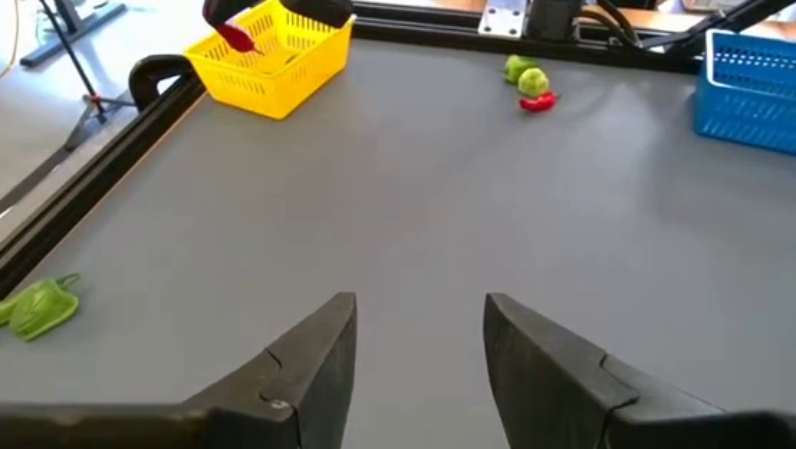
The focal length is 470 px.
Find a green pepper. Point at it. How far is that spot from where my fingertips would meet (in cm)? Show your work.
Where the fingertips would meet: at (425, 313), depth ≈ 11.0 cm
Green pepper: at (48, 304), depth ≈ 29.4 cm
Forward = object depth − fingertip depth = 29.4 − 11.0 = 18.4 cm
Right of the fingertips ≈ -22.3 cm
Down from the fingertips ≈ 2.7 cm
Total distance = √(forward² + right² + down²) = √(18.4² + (-22.3)² + 2.7²) = 29.0 cm
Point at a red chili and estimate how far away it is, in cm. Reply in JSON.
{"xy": [539, 104], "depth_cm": 45.8}
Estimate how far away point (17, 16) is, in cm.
250.0
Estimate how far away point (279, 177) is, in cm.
40.0
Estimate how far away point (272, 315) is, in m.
0.306
